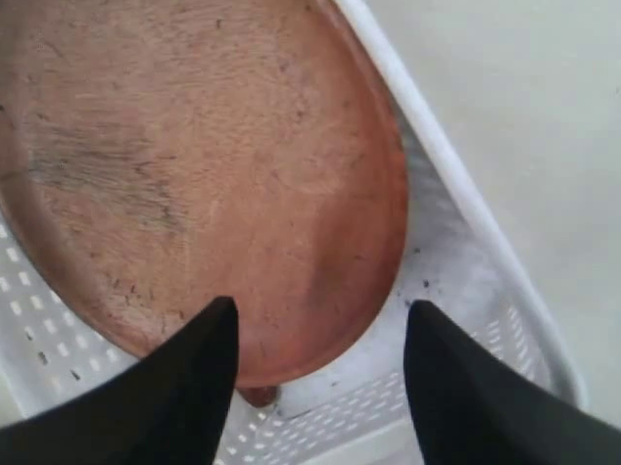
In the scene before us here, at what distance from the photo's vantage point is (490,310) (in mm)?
172

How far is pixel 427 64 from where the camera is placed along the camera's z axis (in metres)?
0.167

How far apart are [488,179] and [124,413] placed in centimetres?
13.7

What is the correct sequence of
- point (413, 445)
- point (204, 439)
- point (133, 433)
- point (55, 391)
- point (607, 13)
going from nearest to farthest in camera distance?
point (133, 433) → point (204, 439) → point (607, 13) → point (413, 445) → point (55, 391)

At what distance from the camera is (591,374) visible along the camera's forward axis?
162 mm

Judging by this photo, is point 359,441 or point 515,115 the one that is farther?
point 359,441

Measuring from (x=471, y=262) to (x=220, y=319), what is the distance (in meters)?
0.103

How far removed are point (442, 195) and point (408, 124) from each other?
2.8 cm

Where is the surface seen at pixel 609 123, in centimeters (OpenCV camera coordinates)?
(9.3, -3.4, 15.1)

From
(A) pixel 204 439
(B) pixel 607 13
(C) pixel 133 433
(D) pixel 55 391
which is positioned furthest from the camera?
(D) pixel 55 391

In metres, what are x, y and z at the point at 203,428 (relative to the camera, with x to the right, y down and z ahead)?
(-0.020, 0.037, 0.093)

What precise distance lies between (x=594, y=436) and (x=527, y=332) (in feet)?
0.361

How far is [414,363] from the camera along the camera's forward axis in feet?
0.366

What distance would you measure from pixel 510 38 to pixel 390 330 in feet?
0.365

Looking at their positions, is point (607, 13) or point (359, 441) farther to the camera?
point (359, 441)

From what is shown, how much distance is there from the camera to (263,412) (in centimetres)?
22.0

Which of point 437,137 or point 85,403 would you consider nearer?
point 85,403

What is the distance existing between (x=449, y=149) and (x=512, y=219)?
1.26 inches

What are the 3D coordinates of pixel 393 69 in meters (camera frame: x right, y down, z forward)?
(0.030, -0.059, 0.171)

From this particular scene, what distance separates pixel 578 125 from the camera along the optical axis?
154 millimetres

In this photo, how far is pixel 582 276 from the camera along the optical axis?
0.519 ft

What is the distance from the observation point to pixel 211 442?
10.0 centimetres

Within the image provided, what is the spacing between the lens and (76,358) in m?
0.266
